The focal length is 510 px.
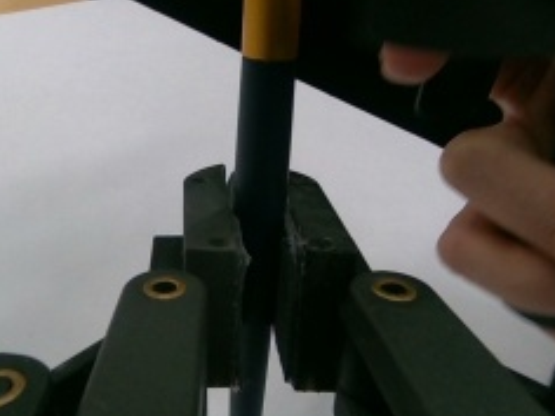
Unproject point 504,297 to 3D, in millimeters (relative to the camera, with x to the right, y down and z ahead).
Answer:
(61, 25, 152)

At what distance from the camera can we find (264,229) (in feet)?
0.298

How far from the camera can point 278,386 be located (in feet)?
0.700

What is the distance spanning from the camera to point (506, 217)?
0.474 ft

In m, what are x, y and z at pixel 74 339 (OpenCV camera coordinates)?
(-0.080, 0.052, 0.192)

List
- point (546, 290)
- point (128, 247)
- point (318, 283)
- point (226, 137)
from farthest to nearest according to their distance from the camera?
point (226, 137), point (128, 247), point (546, 290), point (318, 283)

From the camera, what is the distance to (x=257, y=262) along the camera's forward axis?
0.302ft

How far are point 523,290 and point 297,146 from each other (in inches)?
9.74

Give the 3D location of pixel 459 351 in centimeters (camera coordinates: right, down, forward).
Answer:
(2.2, 1.7, 6.6)

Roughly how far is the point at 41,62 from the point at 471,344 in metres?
0.367

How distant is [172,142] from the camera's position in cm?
32.9

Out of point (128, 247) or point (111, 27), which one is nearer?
point (128, 247)

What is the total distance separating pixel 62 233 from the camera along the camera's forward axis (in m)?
0.232

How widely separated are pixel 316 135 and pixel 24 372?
1.181ft

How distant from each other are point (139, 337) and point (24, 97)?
0.984 feet

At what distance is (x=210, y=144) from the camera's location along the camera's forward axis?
0.341 m

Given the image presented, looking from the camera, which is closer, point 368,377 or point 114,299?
point 368,377

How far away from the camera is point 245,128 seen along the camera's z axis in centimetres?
8.6

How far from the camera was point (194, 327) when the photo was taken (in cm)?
6.5

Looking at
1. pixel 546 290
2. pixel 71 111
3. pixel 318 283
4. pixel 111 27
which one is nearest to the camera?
pixel 318 283

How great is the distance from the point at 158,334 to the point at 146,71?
1.193 ft

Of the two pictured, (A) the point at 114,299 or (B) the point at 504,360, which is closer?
(A) the point at 114,299

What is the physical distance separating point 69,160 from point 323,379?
0.232 m
